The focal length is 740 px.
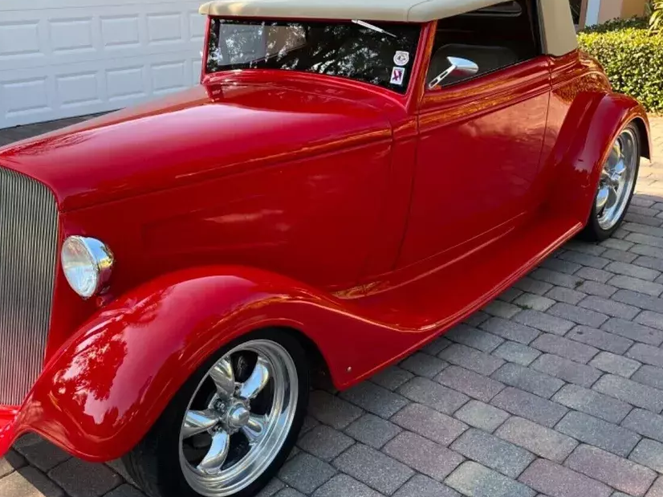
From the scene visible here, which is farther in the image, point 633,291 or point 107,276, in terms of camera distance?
point 633,291

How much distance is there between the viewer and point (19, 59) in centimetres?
759

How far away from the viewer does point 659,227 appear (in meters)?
5.24

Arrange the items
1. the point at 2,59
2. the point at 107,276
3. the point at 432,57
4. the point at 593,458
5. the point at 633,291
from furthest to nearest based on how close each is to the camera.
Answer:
the point at 2,59, the point at 633,291, the point at 432,57, the point at 593,458, the point at 107,276

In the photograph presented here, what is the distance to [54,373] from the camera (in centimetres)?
222

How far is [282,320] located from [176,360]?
1.44ft

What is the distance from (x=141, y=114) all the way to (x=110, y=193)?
2.35ft

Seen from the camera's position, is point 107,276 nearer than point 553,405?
Yes

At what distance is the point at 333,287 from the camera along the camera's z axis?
3230 mm

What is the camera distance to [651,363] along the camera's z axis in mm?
3505

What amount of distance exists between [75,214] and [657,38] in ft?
25.6

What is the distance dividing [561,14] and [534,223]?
1201 mm

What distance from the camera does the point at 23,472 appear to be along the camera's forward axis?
2.69 m

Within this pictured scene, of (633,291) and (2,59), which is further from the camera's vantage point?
(2,59)

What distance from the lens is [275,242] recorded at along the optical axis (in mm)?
2902

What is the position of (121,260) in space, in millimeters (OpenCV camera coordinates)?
(-718, 41, 2477)

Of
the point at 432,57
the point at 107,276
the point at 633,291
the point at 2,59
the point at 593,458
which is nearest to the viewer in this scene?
the point at 107,276

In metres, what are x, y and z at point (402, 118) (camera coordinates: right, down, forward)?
(0.30, -0.56, 3.19)

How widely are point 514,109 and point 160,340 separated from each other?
243cm

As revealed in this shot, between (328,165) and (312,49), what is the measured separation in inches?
31.1

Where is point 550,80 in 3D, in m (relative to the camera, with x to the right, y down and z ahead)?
(1.21, -0.93, 4.20)

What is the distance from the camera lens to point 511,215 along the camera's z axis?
419 cm

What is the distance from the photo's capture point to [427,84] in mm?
3319
